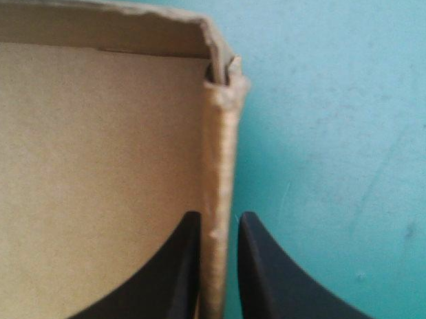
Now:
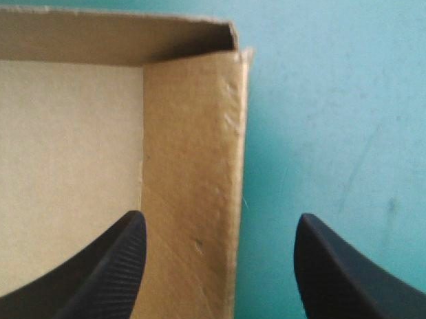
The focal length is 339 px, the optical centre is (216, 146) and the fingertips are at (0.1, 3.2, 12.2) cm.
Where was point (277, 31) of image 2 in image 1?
[287, 10]
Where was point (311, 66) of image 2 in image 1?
[325, 57]
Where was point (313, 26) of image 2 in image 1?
[331, 6]
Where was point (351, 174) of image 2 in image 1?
[365, 192]
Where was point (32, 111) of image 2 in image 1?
out of view
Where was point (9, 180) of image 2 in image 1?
out of view
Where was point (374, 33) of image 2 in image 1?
[403, 18]
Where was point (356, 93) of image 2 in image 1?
[378, 93]
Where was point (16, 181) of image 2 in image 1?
out of view
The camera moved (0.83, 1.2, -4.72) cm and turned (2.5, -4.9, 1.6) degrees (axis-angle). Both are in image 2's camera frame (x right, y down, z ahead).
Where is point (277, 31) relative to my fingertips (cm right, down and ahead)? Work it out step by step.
Match in image 1: (287, 10)
Lens distortion: small
With the camera's turn undone = (287, 10) rotated by (-2.5, 4.9, -1.6) degrees = (313, 22)
Shift in x = 313 - 277 = 36 px
Pixels from centre = 313 - 216 = 97 px
Depth = (focal length * move right - pixels from centre * move ahead) / shift = (339 * 0.83 - 97 * (-4.72)) / 36 = (281.37 - (-457.84)) / 36 = 739.21 / 36 = 20.5 cm
Right of the camera = (x - centre x) * depth / focal length = (277 - 216) * 20.5 / 339 = 3.7 cm
Down from the camera = (y - centre y) * depth / focal length = (31 - 146) * 20.5 / 339 = -7.0 cm
Offset = (right, down, depth) - fingertips = (3.7, -7.0, 20.5) - (0.1, 3.2, 12.2) = (3.6, -10.2, 8.3) cm
Between the fingers? no
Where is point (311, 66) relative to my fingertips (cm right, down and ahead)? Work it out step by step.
Match in image 1: (325, 57)
Lens distortion: small
With the camera's turn undone = (325, 57) rotated by (-2.5, 4.9, -1.6) degrees = (354, 67)
Shift in x = 354 - 311 = 43 px
Pixels from centre = 354 - 216 = 138 px
Depth = (focal length * move right - pixels from centre * move ahead) / shift = (339 * 0.83 - 138 * (-4.72)) / 43 = (281.37 - (-651.36)) / 43 = 932.73 / 43 = 21.7 cm
Right of the camera = (x - centre x) * depth / focal length = (311 - 216) * 21.7 / 339 = 6.1 cm
Down from the camera = (y - centre y) * depth / focal length = (66 - 146) * 21.7 / 339 = -5.1 cm
Offset = (right, down, depth) - fingertips = (6.1, -5.1, 21.7) - (0.1, 3.2, 12.2) = (6.0, -8.3, 9.5) cm
Between the fingers? no
